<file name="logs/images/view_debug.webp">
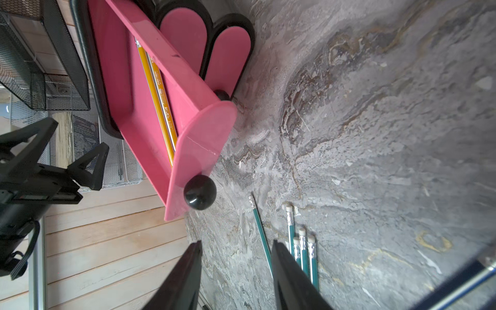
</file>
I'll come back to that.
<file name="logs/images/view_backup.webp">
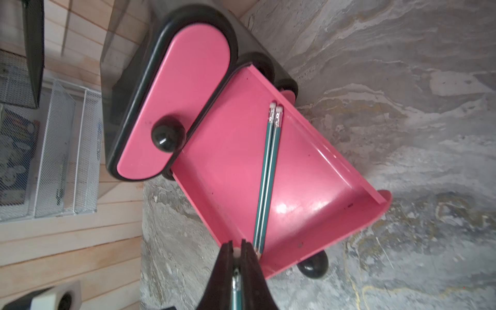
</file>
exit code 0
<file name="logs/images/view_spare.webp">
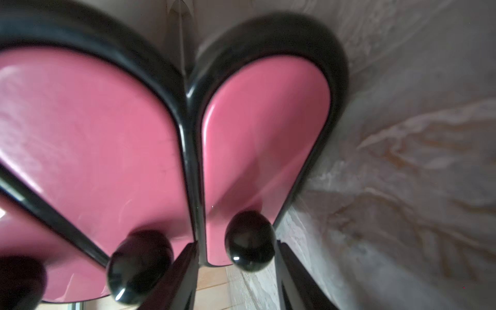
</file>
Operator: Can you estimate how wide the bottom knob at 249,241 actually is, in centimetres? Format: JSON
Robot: {"value_cm": 2.6}
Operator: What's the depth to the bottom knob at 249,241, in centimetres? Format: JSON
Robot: {"value_cm": 8.9}
